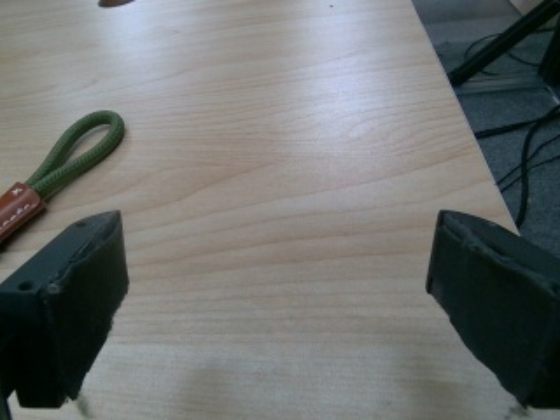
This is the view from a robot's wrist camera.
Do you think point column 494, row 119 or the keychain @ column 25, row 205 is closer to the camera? keychain @ column 25, row 205
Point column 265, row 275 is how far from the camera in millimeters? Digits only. 137
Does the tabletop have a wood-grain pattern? Yes, it does
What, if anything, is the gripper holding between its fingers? The gripper is not holding anything.
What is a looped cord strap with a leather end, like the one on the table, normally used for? Holding or carrying small items
